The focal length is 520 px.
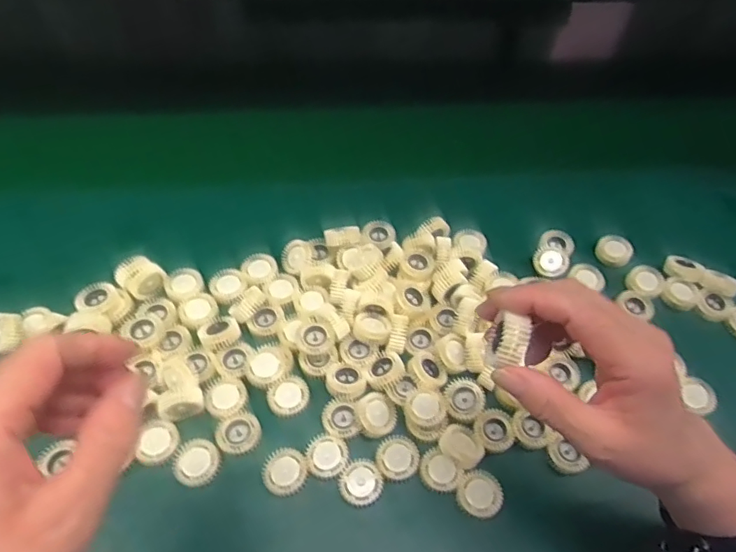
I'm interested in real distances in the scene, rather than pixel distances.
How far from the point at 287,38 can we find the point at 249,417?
768 mm

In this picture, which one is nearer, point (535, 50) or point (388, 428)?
point (388, 428)

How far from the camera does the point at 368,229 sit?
0.50 metres

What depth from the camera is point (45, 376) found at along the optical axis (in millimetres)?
200

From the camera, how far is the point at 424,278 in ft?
1.53

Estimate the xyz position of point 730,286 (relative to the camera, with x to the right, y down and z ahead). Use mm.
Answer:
(323, 10, 449)

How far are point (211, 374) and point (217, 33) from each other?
789mm

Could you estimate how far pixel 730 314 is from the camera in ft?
1.45

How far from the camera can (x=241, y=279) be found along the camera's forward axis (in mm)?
460

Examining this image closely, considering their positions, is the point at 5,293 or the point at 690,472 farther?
the point at 5,293

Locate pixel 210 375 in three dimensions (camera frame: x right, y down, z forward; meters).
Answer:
(-0.122, 0.077, 0.408)

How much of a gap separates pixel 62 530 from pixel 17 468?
0.085 ft

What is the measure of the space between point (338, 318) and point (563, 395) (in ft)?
0.70

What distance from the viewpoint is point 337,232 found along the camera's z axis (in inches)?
18.69

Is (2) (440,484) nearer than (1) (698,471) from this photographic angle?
No

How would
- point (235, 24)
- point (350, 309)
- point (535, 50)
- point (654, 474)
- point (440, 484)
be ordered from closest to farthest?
point (654, 474)
point (440, 484)
point (350, 309)
point (235, 24)
point (535, 50)

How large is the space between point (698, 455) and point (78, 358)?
0.29m

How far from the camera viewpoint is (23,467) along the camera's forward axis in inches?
7.20

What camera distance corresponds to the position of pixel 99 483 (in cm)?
19.0

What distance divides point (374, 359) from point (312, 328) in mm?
57

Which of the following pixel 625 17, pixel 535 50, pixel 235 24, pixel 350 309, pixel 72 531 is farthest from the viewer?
pixel 625 17

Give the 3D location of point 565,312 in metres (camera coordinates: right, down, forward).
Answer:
(0.096, 0.018, 0.248)

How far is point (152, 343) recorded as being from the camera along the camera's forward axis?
41.2cm
